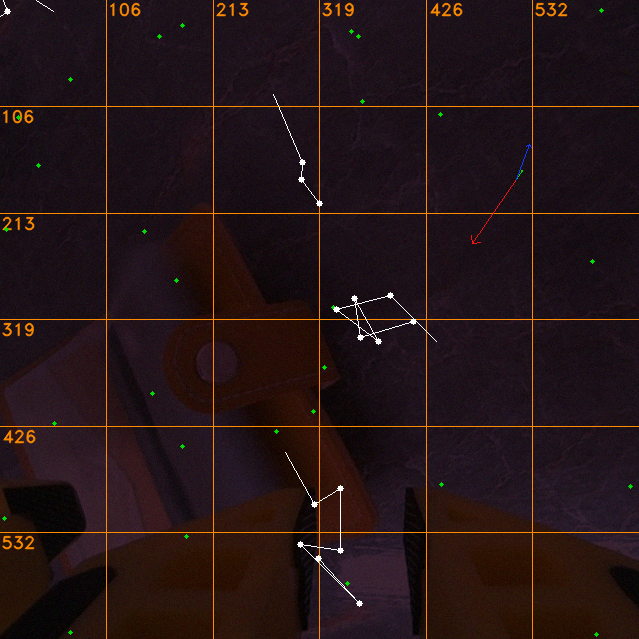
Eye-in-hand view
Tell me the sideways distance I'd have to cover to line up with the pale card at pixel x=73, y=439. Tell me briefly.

About 11.0 centimetres to the left, I think.

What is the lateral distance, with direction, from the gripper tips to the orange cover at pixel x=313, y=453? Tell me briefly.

Looks like 1.4 centimetres to the left.

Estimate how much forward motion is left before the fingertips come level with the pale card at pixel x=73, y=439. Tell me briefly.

About 8.9 centimetres along the axis.

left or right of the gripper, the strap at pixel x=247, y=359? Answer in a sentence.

For the strap at pixel x=247, y=359, it's left.

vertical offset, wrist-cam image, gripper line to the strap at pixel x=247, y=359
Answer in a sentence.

That's 0.4 centimetres up, gripper frame.

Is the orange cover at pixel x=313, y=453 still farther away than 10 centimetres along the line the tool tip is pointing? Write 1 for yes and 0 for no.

0

